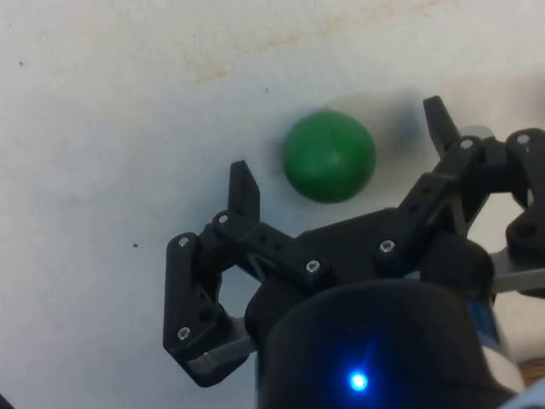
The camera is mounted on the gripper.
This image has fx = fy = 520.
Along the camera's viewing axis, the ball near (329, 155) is 22.5 cm out.
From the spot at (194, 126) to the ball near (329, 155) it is 7.7 cm.
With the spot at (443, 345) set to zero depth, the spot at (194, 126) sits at 15.7 cm.
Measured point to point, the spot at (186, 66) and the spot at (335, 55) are 7.0 cm apart.
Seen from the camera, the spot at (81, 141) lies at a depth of 27.0 cm.
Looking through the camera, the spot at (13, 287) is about 32.9 cm away.
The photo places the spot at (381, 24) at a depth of 23.1 cm.
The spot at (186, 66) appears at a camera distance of 24.5 cm.
